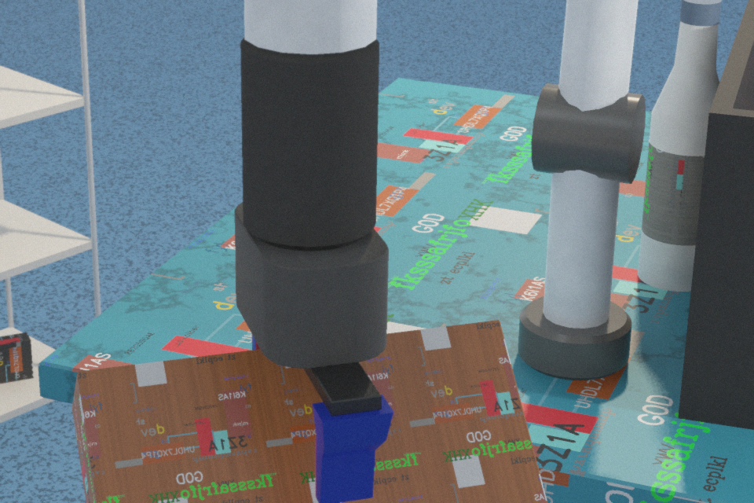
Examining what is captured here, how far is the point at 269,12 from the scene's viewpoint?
1.879 feet

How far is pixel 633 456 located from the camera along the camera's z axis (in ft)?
3.591

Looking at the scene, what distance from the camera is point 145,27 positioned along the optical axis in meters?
4.728

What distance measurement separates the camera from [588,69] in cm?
112.1

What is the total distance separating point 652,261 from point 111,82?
3087 millimetres

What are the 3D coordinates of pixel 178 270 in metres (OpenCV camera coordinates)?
(-0.161, 0.016, 1.354)

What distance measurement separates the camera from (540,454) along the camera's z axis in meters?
1.094

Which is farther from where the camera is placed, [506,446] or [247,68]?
[506,446]

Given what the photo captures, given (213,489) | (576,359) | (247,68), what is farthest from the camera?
(576,359)

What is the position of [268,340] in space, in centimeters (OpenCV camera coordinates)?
(-4.0, 3.2, 60.8)

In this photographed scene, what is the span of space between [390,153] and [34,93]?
1.121 m

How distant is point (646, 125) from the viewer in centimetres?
170.8

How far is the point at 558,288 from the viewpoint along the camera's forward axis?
118.3cm

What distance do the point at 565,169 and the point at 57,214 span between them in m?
2.418

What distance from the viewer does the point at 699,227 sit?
1.086 metres

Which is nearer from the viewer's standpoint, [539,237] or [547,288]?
[547,288]

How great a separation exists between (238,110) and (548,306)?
115.46 inches

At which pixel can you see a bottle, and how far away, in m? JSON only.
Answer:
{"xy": [679, 152], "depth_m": 1.289}
